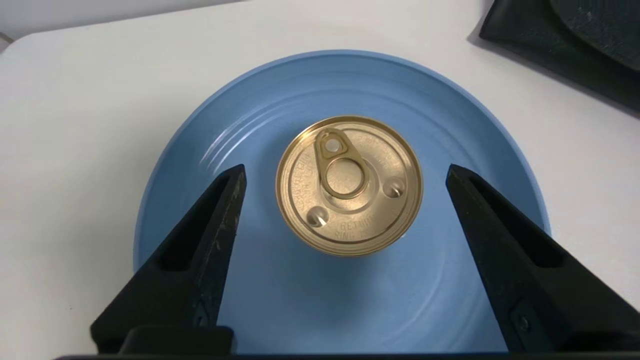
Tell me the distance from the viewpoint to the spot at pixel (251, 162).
Somewhere near 19.8cm.

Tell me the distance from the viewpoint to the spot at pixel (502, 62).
Somewhere near 21.2cm.

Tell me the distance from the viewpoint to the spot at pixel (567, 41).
Somewhere near 18.5cm.

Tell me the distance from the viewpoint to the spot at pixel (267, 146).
Somewhere near 19.9cm.

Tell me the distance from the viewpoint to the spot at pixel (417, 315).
Somewhere near 16.7cm.

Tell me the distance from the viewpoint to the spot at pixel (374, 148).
Somewhere near 15.5cm.

